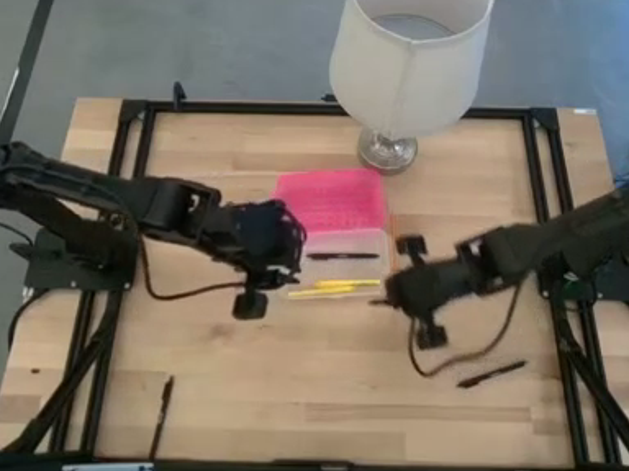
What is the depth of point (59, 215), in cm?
81.7
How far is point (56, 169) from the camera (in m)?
0.65
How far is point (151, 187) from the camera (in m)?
0.65
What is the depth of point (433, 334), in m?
0.80
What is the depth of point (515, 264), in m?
0.68
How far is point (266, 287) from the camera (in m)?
0.75
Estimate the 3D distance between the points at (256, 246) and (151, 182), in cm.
15.5
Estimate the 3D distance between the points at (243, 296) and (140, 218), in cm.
18.7
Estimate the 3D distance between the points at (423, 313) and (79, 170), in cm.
53.5
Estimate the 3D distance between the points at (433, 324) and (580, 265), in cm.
30.1
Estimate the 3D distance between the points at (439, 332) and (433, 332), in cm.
1.4
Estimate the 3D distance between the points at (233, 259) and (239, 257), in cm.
1.1
